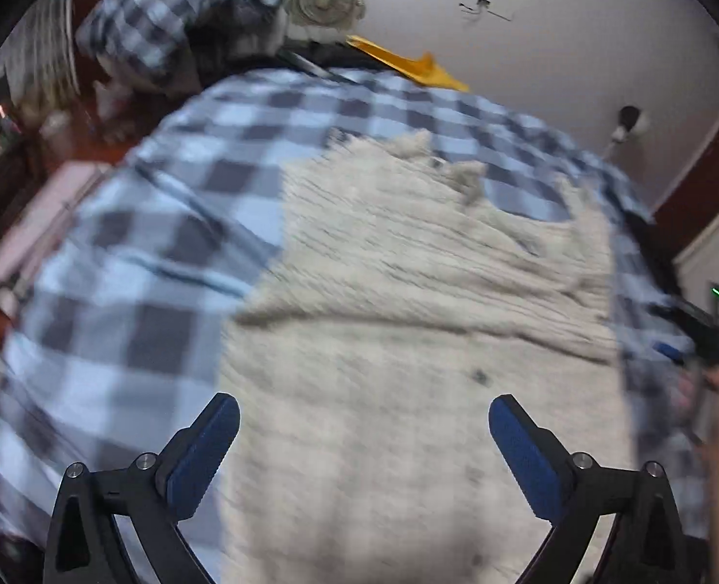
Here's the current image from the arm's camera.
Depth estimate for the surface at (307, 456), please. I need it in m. Roughly 0.201 m
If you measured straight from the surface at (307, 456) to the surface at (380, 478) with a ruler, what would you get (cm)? Roughly 6.1 cm
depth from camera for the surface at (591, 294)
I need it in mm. Roughly 348 mm
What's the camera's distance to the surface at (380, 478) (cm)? Roughly 20.4 cm
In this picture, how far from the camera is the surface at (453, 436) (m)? Roughly 0.233 m
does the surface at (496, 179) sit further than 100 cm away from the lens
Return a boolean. False
